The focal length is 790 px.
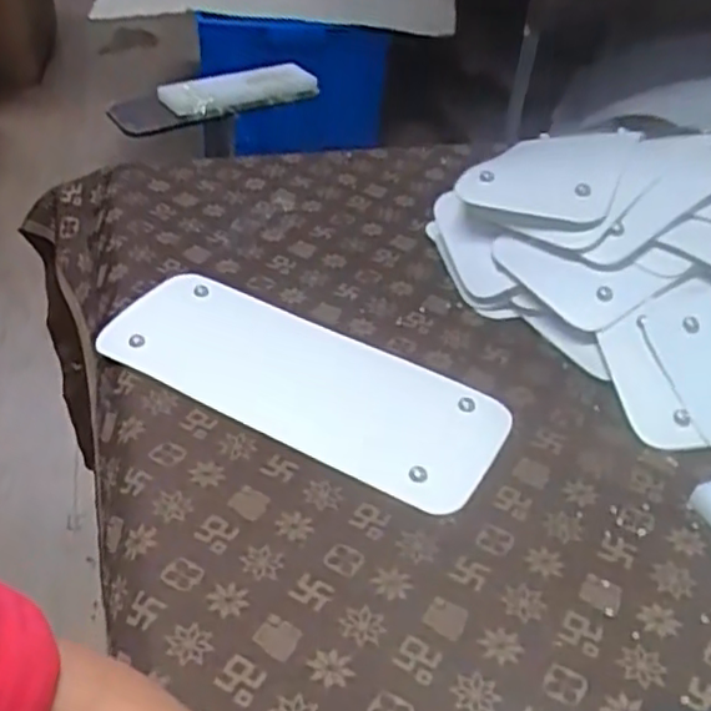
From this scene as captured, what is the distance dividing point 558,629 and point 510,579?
0.124ft

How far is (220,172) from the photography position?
757mm

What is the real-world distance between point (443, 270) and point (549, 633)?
0.344 metres

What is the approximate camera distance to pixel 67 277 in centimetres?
77.1

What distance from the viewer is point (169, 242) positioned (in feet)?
2.244

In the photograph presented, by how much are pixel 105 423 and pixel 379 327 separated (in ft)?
0.723

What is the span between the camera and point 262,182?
2.528ft

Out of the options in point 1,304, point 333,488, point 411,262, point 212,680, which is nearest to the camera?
point 212,680

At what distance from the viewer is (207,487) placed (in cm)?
49.1

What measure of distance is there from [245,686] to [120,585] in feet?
0.336

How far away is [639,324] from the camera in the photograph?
0.593 meters

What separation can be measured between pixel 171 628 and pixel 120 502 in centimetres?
10.3

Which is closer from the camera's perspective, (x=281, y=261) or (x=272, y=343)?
(x=272, y=343)

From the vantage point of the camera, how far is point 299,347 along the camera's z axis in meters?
0.598

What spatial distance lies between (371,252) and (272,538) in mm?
323

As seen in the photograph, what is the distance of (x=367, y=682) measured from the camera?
1.321 feet

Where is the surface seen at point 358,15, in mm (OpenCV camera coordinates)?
(6, -829, 1961)

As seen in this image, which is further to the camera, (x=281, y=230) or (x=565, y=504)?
(x=281, y=230)

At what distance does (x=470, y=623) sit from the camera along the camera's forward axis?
43.4 centimetres

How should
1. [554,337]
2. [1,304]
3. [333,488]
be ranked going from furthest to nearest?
[1,304]
[554,337]
[333,488]

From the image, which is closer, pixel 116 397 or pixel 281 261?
pixel 116 397

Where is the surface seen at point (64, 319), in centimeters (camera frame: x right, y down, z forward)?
(-32.4, -4.0, 86.2)

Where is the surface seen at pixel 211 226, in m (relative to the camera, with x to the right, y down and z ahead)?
(-0.131, -0.117, 0.711)
